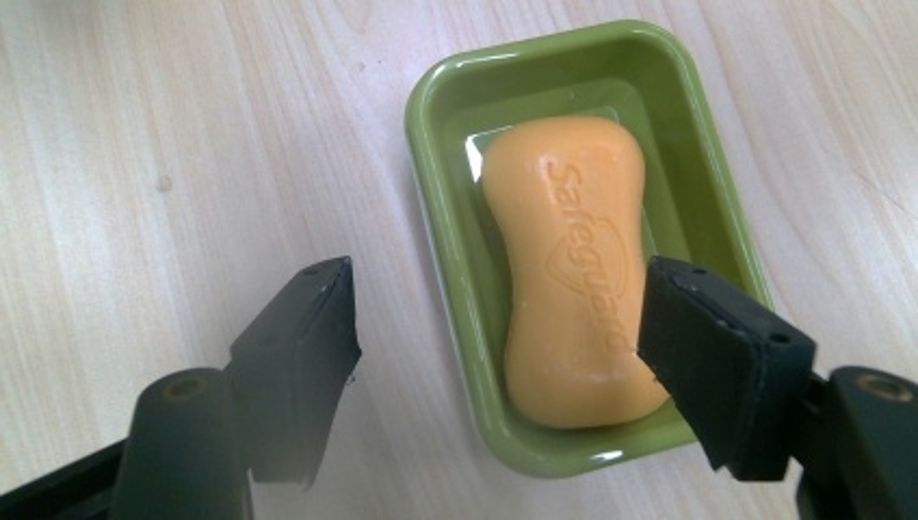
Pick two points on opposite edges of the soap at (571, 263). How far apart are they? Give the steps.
True span: about 9.0 cm
Edge pixels: (557, 117), (588, 425)
Apparent span = sqrt((588 - 557)^2 + (425 - 117)^2) = 310 px
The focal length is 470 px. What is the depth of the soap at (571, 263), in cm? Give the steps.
Distance = focal length * true span / apparent span = 470 * 9.0 / 310 = 13.6 cm
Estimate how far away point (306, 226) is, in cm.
17.2
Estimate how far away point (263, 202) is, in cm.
17.2
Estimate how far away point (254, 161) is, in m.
0.175
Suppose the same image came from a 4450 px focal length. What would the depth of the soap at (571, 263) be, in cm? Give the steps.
Distance = focal length * true span / apparent span = 4450 * 9.0 / 310 = 129.2 cm
